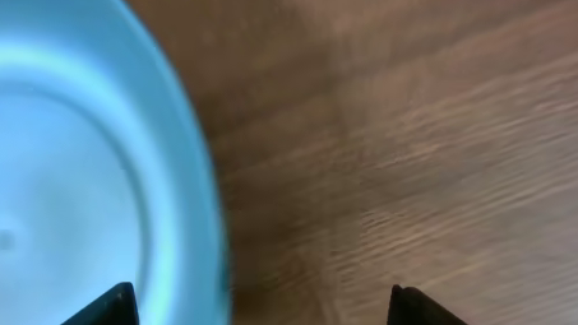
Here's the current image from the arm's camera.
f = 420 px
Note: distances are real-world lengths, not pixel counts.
point <398, 237> distance from point <329, 4> = 7.7cm
camera depth of point <329, 4> = 13.3cm
distance from point <24, 246> to point <332, 180> = 10.6cm
point <398, 237> z-depth = 13.0cm
point <240, 277> observed depth = 13.7cm
d(point <222, 210>, point <422, 149>) = 6.7cm
